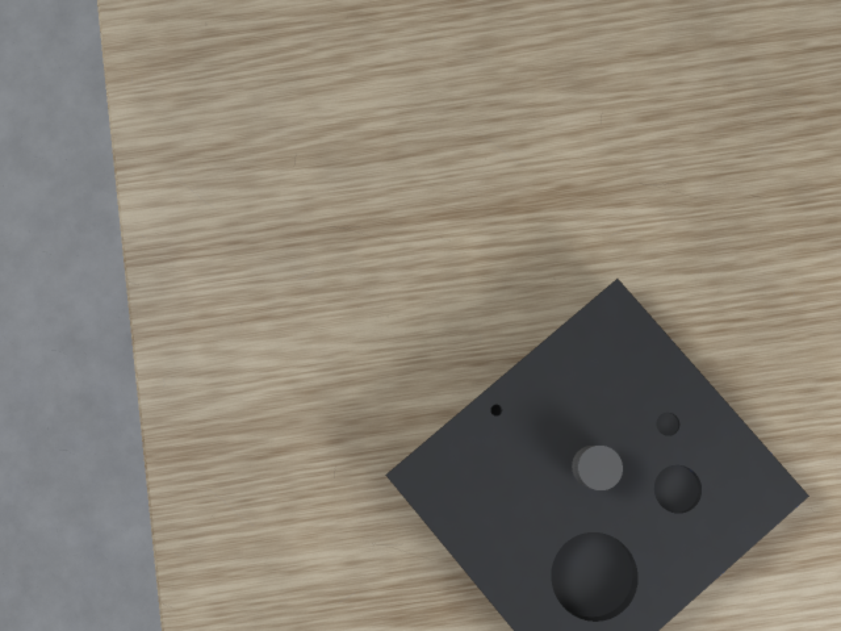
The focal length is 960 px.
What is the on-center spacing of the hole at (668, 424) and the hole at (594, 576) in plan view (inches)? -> approximately 3.4 in
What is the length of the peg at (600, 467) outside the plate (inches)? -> approximately 0.8 in
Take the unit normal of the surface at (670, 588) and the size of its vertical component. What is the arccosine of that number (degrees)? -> approximately 0 deg
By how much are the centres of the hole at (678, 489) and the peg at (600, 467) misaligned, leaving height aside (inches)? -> approximately 1.8 in
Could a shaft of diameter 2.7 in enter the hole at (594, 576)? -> nope
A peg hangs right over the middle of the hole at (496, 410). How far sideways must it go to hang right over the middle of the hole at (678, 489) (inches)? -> approximately 4.0 in
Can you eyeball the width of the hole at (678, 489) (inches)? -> approximately 1.0 in
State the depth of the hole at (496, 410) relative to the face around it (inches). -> approximately 0.3 in
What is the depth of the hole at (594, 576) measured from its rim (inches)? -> approximately 0.5 in
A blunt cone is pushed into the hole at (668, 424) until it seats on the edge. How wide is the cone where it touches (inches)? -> approximately 0.5 in
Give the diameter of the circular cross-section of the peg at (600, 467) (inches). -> approximately 0.9 in
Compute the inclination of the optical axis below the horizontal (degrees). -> approximately 82 deg
